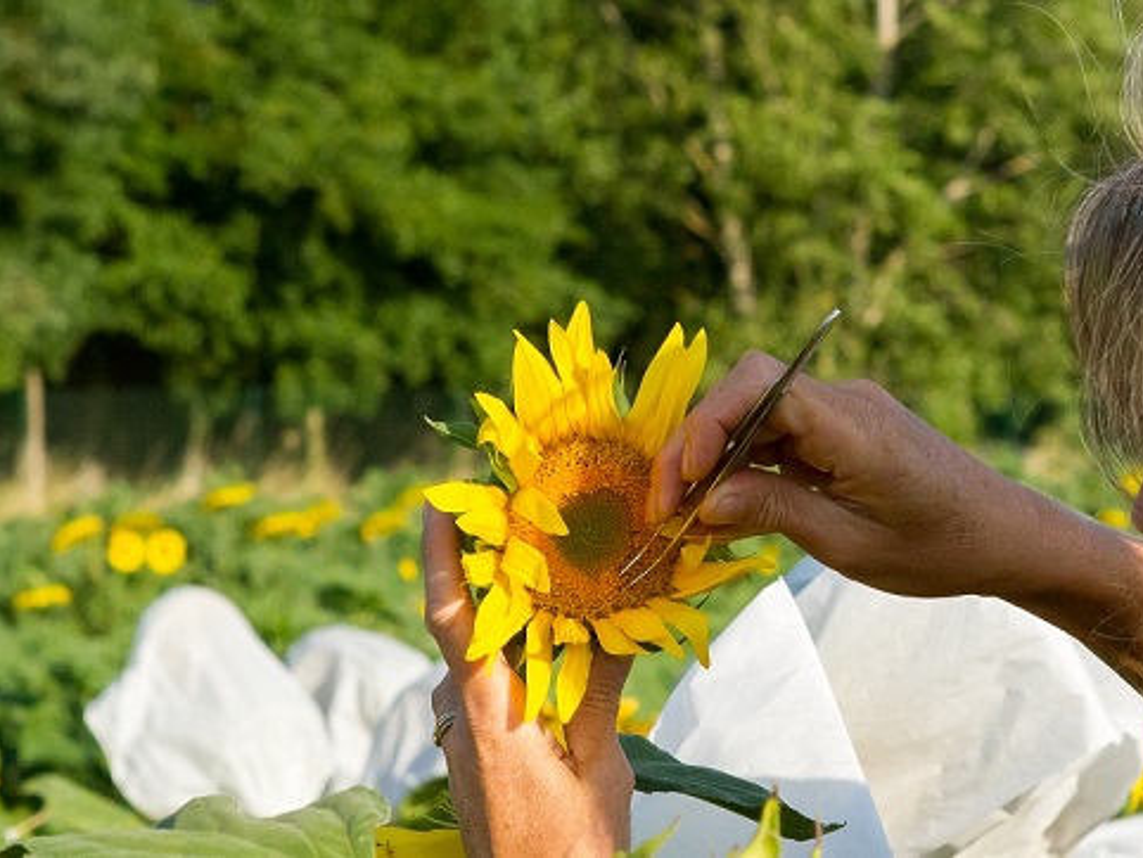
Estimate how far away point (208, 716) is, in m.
2.83
